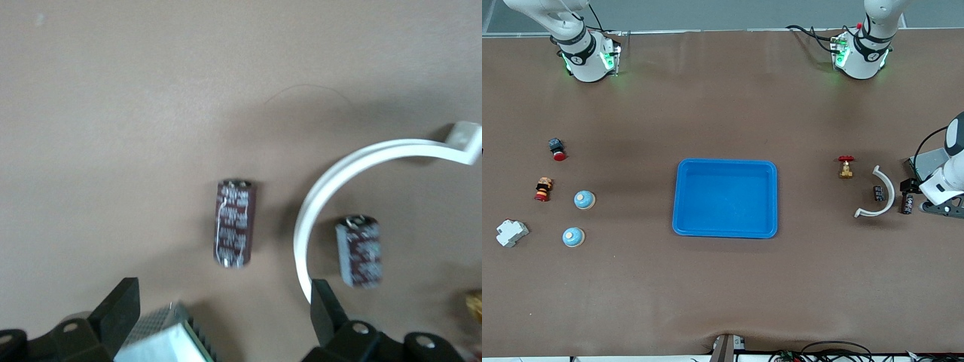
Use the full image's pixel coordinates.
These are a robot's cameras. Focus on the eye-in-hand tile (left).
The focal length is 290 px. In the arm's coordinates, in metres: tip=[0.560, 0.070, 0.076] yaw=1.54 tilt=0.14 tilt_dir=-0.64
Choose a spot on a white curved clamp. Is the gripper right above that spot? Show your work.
White curved clamp: at (316, 204)
Going straight down, the gripper lands at: (234, 254)
Gap right in the image ≈ 0.059 m
Gap up in the image ≈ 0.037 m
Image right, in the arm's axes = (cos(yaw), sin(yaw)) = (cos(1.54), sin(1.54)) = (0.031, 1.000)
Image up, in the arm's axes = (-sin(yaw), cos(yaw)) = (-1.000, 0.031)
Move = gap right · image right + gap up · image up = 0.059 · (0.031, 1.000) + 0.037 · (-1.000, 0.031) = (-0.035, 0.060) m
Target = tip + move = (0.560, 0.070) + (-0.035, 0.060) = (0.525, 0.130) m
Length of the move = √((-0.035)² + 0.060²) = 0.069 m
Lined up (within 0.02 m)? 0.069 ≥ 0.02, so no
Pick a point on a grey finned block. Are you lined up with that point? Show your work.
Grey finned block: at (162, 340)
Going straight down, the gripper lands at: (234, 254)
Gap right in the image ≈ -0.058 m
Gap up in the image ≈ -0.069 m
Image right, in the arm's axes = (cos(yaw), sin(yaw)) = (cos(1.54), sin(1.54)) = (0.031, 1.000)
Image up, in the arm's axes = (-sin(yaw), cos(yaw)) = (-1.000, 0.031)
Move = gap right · image right + gap up · image up = -0.058 · (0.031, 1.000) + (-0.069) · (-1.000, 0.031) = (0.067, -0.060) m
Target = tip + move = (0.560, 0.070) + (0.067, -0.060) = (0.627, 0.010) m
Length of the move = √(0.067² + (-0.060)²) = 0.090 m
Lined up (within 0.02 m)? 0.090 ≥ 0.02, so no
